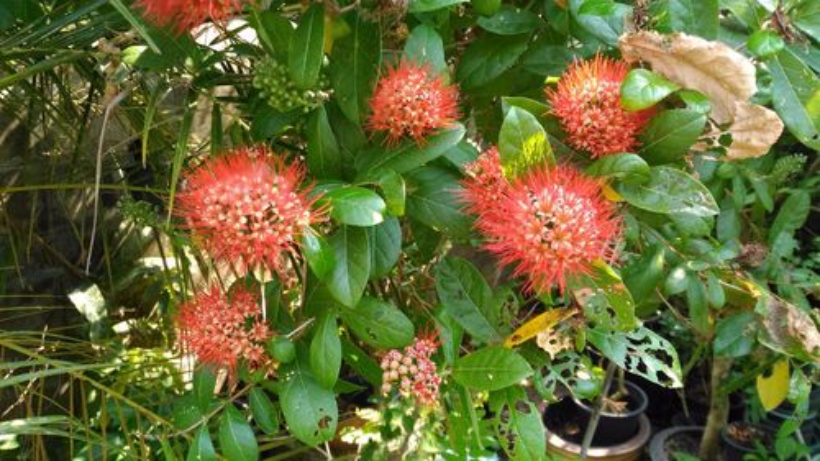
Tip to tip, the black plastic pot at pixel [605, 424] measures about 18.3 centimetres.
From one end to the other, the plant pot rim at pixel [605, 450] is roughly 17.9 centimetres.
To fit around the red flower at pixel [546, 225], the fingers should spread 11.4 centimetres.
From where the picture was taken, the red flower at pixel [546, 225] is about 90.9 centimetres away.
Seen from the camera, the plant pot rim at pixel [605, 450] lies at a depth of 210.7 centimetres.
